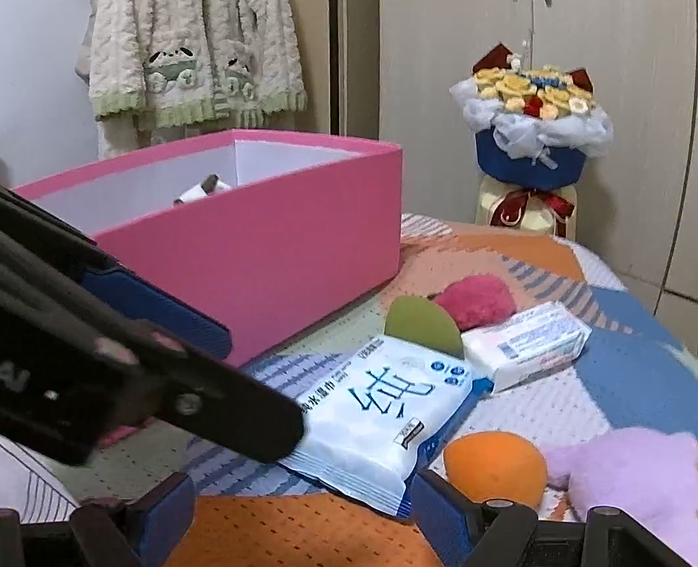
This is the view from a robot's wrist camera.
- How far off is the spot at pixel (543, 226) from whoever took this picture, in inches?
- 31.5 inches
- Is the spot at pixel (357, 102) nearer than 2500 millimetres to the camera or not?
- yes
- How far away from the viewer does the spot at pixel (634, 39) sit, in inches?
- 29.8 inches
